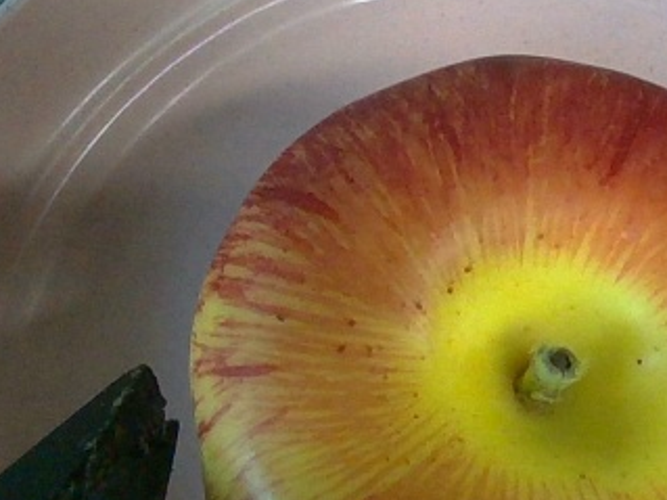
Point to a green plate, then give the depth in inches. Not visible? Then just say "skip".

skip

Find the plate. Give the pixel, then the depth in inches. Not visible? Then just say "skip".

[67, 168], 5.7 in

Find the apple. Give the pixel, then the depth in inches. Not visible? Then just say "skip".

[538, 381], 2.9 in

